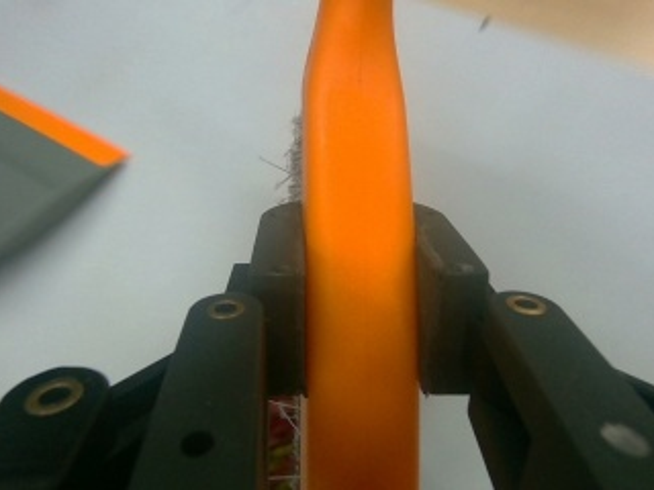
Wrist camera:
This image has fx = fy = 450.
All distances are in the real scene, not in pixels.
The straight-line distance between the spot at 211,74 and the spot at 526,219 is 0.201 meters.
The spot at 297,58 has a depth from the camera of 0.270 meters.
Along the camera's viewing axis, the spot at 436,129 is 0.236 meters out.
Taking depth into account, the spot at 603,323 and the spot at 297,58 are 0.215 meters apart.
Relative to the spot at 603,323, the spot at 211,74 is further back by 0.088 meters.
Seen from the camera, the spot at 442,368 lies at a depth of 0.080 meters.
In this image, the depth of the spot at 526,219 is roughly 0.209 meters.
